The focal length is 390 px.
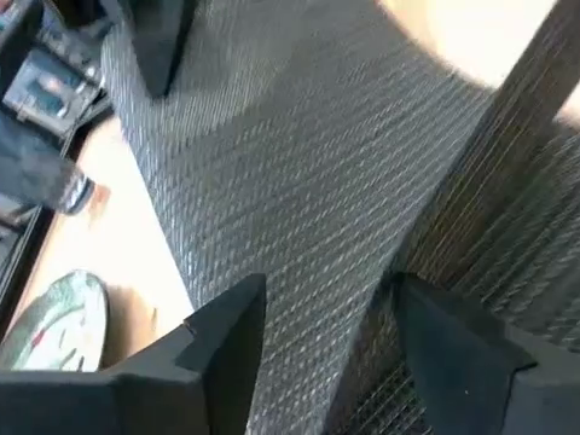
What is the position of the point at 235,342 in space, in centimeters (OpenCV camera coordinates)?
(-1.0, 2.3, 7.2)

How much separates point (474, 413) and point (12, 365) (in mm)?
479

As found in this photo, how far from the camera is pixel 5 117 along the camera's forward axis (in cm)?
48.6

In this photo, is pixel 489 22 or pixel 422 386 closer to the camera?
pixel 422 386

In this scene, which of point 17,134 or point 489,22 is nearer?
point 489,22

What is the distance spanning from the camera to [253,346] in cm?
8.8

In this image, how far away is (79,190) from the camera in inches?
20.89

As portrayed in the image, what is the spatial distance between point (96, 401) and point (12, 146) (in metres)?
0.562

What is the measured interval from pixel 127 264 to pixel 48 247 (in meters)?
0.219

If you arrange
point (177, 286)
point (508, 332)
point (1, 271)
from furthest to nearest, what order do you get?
point (1, 271) > point (177, 286) > point (508, 332)

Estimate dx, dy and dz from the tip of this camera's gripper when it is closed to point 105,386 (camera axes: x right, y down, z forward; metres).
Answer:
(-0.028, -0.005, -0.075)

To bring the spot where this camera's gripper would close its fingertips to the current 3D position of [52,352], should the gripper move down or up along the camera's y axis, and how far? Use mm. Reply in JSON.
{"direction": "down", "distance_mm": 110}

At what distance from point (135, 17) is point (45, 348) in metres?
0.329

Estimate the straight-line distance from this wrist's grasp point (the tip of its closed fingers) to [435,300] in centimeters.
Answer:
3.2

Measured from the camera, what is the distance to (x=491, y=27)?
263 mm

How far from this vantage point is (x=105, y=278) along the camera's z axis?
0.405 metres

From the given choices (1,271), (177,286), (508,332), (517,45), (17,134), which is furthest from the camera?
(1,271)

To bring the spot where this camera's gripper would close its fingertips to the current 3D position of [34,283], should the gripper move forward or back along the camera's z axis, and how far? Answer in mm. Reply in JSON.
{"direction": "forward", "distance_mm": 395}

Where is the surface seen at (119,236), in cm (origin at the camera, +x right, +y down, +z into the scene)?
(-18.7, 2.1, 43.0)

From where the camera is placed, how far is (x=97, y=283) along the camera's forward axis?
1.189 ft

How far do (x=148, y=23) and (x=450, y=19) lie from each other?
0.703 feet

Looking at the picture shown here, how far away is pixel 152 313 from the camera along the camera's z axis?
0.331 m

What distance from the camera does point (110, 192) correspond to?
49.8cm

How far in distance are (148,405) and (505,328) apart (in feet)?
0.209

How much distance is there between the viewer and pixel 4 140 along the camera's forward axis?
47.6cm

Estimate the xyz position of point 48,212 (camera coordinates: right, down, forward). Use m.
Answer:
(-0.358, -0.008, 0.581)

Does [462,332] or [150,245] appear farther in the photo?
[150,245]
